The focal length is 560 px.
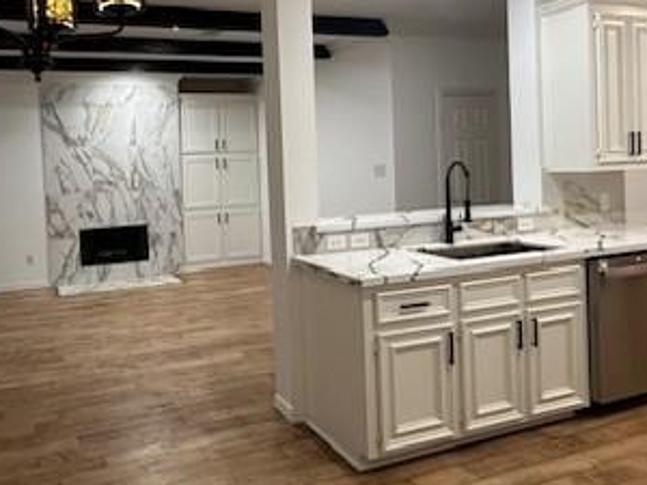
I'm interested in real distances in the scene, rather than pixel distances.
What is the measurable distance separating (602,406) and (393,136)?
3330 mm

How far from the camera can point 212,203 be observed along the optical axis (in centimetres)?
722

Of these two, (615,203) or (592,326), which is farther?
(615,203)

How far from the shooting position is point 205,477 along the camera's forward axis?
263 cm

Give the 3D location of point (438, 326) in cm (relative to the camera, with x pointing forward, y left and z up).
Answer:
(282, -50, -37)

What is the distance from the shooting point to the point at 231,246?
294 inches

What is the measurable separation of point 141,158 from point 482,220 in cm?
449

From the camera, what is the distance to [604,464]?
296 centimetres

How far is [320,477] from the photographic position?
2696 millimetres

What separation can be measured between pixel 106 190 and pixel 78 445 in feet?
14.0

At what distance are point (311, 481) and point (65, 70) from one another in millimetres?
5200

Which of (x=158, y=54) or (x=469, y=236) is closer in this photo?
(x=469, y=236)

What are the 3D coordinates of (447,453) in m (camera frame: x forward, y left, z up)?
(2.97, -0.54, -0.99)

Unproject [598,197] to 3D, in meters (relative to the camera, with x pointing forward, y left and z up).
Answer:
(4.18, -1.77, 0.34)

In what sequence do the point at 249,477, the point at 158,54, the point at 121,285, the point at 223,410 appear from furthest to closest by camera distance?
1. the point at 121,285
2. the point at 158,54
3. the point at 223,410
4. the point at 249,477

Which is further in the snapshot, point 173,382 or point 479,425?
point 173,382

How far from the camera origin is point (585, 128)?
367 cm

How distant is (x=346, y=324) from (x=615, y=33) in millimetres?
2510

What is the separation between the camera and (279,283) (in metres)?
3.19

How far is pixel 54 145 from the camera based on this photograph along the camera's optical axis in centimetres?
613

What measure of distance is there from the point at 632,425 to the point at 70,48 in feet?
14.4

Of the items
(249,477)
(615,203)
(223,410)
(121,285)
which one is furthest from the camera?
(121,285)

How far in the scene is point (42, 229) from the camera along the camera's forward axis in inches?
244
